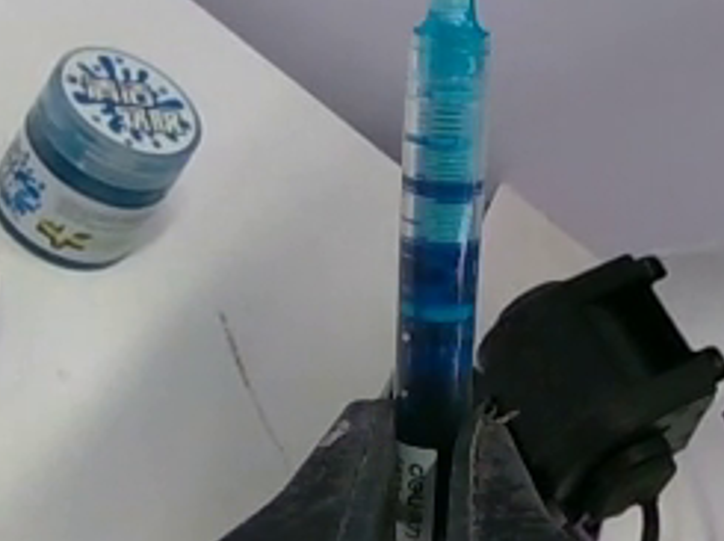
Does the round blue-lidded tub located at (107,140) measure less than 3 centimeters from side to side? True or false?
false
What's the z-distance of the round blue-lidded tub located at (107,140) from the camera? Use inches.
17.7 inches
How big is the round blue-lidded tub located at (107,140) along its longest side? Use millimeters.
90 millimeters
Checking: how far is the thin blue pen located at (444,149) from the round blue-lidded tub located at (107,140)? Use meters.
0.347 meters
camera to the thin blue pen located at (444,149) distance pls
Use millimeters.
134 millimeters
